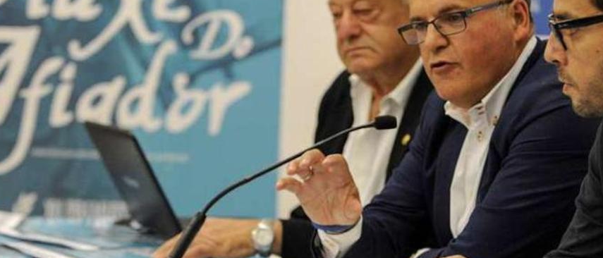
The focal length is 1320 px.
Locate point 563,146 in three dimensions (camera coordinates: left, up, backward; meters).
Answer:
(-0.50, -0.03, -2.53)

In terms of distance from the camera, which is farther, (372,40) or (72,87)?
(72,87)

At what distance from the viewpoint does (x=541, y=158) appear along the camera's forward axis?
2524mm

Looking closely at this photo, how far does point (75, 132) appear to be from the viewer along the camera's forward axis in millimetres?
4800

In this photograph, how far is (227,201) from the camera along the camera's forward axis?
15.5ft

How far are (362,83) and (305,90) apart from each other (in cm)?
95

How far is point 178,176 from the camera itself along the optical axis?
4791 millimetres

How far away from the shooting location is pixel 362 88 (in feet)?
12.4

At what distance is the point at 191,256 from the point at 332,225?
52cm

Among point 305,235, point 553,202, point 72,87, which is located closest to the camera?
point 553,202

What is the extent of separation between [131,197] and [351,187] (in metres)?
1.14

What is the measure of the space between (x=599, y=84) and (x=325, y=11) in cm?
277

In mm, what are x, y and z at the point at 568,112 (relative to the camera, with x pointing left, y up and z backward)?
(-520, 32, -2562)

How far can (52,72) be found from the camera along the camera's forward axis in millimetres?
4781

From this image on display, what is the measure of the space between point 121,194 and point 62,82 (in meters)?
1.18

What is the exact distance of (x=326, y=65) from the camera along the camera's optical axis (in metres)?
4.69

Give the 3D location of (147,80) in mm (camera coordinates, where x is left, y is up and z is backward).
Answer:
(555, 174, -4779)

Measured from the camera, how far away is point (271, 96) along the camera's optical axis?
187 inches

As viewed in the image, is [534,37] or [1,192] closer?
[534,37]

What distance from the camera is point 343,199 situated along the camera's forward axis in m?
2.60

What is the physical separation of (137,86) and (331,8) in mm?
1259

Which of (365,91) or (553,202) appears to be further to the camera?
(365,91)

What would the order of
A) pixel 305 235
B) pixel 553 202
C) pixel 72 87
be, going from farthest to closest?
1. pixel 72 87
2. pixel 305 235
3. pixel 553 202
